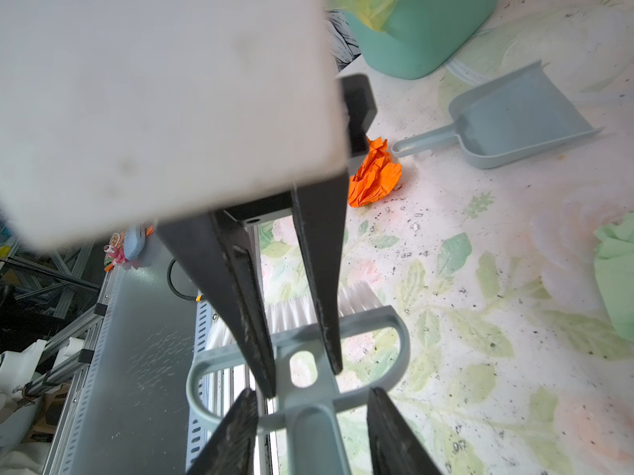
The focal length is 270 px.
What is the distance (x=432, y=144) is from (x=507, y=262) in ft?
0.572

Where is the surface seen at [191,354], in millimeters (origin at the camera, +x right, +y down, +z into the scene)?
(-212, 186, 436)

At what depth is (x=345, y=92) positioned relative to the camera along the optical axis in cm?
9.8

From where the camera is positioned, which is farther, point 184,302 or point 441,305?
point 184,302

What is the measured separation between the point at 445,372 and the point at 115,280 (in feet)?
2.848

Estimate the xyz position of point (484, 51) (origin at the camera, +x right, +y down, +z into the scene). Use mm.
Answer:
(242, -252, 406)

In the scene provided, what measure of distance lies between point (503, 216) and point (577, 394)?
6.09 inches

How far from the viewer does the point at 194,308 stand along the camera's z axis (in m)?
0.491

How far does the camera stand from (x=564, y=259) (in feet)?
0.781

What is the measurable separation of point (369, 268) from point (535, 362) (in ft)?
0.570

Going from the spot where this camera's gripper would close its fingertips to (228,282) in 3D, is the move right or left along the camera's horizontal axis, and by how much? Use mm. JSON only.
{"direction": "left", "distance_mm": 29}

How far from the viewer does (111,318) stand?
659mm

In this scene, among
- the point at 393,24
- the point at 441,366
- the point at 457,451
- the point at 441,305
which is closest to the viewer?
the point at 457,451

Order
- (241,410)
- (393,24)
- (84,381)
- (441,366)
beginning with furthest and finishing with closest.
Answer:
(84,381) > (393,24) > (441,366) > (241,410)

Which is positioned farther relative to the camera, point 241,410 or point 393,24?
point 393,24

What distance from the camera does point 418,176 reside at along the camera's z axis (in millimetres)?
364

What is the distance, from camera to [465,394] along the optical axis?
0.228 meters

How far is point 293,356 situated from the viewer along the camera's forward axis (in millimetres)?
127

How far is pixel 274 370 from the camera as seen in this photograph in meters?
0.113

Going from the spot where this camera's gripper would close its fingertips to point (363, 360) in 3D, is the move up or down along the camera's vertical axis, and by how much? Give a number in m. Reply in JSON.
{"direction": "down", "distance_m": 0.071}

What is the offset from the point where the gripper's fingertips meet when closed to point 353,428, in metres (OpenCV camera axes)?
(0.040, 0.125, 0.169)

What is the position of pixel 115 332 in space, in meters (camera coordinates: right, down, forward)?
(-0.485, 0.213, 0.618)

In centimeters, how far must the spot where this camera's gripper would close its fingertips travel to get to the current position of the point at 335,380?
1.8

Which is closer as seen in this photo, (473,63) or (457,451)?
(457,451)

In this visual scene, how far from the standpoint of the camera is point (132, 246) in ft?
2.359

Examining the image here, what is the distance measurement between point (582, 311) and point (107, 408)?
73.1 cm

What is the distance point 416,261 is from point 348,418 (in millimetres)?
174
